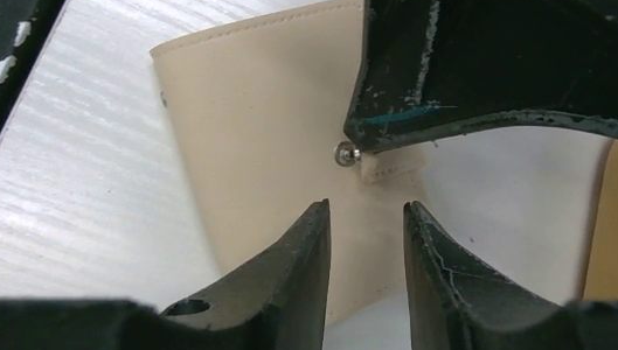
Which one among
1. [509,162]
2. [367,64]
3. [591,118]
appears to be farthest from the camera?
[509,162]

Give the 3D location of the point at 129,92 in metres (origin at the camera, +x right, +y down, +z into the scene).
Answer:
(-0.059, -0.027, 0.174)

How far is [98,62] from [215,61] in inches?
1.52

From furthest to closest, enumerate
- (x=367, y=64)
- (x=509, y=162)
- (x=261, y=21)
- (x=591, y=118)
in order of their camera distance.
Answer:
1. (x=509, y=162)
2. (x=261, y=21)
3. (x=367, y=64)
4. (x=591, y=118)

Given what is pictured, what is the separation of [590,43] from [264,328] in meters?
0.078

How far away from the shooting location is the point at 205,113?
16.6 cm

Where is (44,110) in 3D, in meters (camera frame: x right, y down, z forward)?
(-0.082, -0.021, 0.168)

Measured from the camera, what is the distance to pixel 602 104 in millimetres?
87

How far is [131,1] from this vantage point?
0.569 ft

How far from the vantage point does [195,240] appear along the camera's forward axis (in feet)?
0.592

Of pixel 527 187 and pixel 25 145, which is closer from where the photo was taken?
pixel 25 145

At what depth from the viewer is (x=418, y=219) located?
0.120 m

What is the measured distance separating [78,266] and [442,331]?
139mm

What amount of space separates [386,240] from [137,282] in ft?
0.277

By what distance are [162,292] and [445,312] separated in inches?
5.09

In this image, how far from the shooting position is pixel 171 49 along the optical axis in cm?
16.4

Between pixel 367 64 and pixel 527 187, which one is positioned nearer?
pixel 367 64

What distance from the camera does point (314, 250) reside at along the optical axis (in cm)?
10.7

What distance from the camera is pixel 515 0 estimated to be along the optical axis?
10.2 cm

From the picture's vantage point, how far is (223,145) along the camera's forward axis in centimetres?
16.7

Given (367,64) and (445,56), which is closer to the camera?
(445,56)

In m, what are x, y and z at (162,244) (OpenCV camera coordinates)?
(-0.048, 0.023, 0.178)

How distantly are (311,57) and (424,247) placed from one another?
0.291 ft
